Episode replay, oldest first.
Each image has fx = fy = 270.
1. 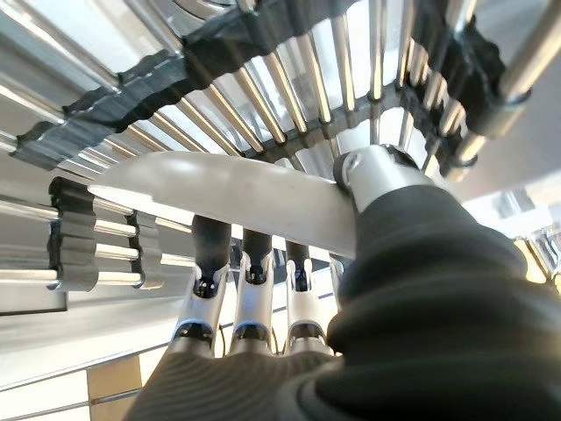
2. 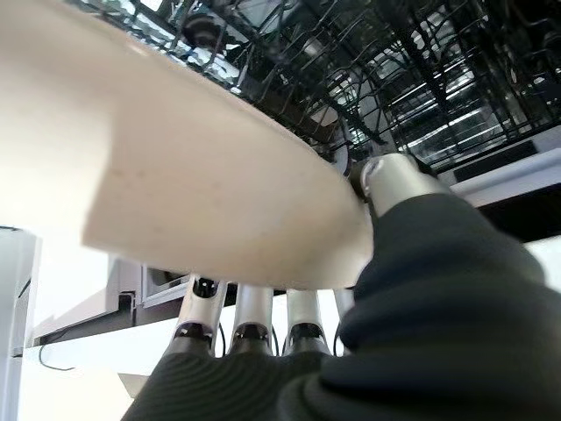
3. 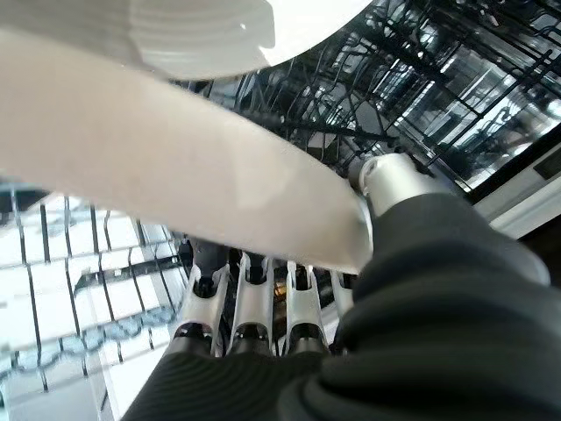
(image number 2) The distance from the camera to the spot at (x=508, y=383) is 3.7 centimetres.
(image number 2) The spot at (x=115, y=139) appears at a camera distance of 5.7 centimetres.
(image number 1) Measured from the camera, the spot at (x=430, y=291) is 4.4 centimetres away.
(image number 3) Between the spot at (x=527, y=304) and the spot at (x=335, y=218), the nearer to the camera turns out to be the spot at (x=527, y=304).
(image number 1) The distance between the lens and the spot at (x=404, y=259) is 5.0 centimetres.
